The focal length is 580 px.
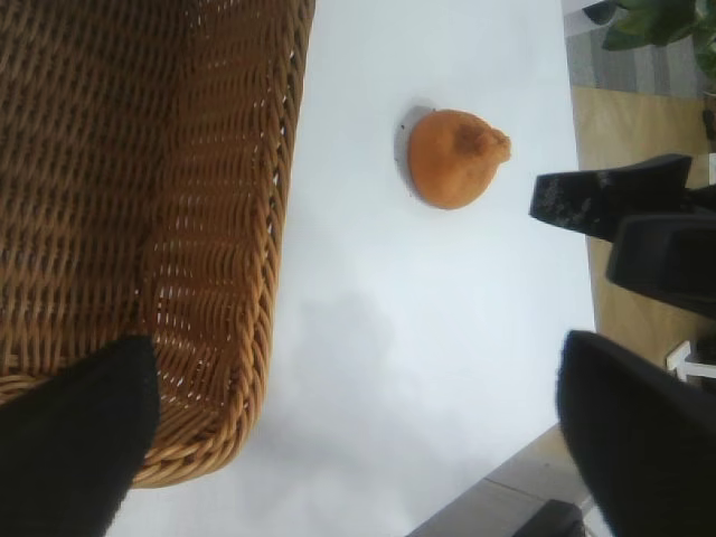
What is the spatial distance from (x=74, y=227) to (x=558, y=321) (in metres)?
0.545

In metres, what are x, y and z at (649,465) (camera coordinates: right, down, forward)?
(0.046, 0.034, 0.093)

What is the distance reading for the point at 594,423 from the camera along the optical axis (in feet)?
0.362

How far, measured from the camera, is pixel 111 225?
0.292 meters

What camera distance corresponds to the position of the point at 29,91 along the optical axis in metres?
0.268

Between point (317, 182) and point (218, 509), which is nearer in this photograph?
point (218, 509)

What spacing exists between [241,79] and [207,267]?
0.303 ft

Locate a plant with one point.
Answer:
(660, 28)

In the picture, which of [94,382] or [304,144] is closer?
[94,382]

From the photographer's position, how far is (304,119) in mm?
398

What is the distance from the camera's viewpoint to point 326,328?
1.347ft

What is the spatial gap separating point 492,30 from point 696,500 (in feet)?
1.829

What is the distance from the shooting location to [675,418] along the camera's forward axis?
8.5cm

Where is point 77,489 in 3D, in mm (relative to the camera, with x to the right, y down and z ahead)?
(-44, 38, 95)

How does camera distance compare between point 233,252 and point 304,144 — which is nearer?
point 233,252

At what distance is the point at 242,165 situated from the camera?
0.894 feet

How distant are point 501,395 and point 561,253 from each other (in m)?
0.193

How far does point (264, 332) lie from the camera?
10.07 inches
